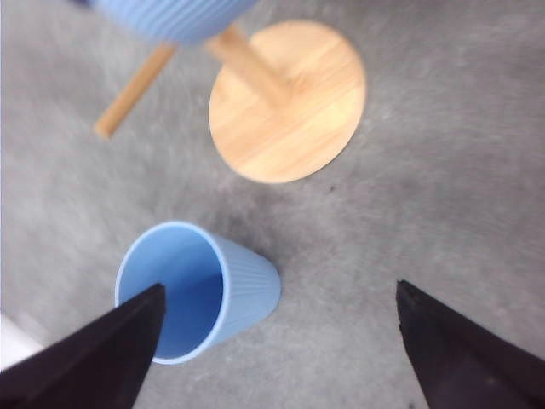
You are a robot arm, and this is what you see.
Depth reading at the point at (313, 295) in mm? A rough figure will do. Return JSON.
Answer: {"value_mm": 307}
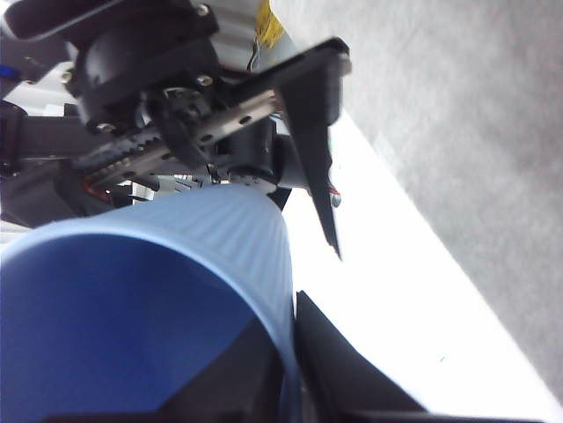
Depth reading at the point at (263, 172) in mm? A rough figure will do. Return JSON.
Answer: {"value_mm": 408}
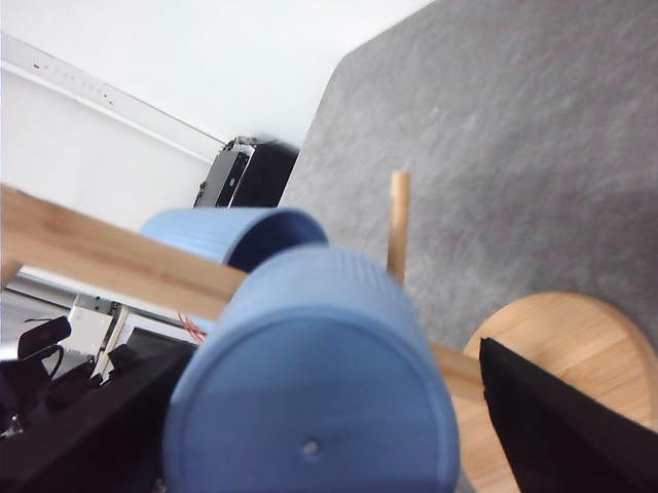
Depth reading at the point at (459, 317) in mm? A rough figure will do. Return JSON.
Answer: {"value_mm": 407}
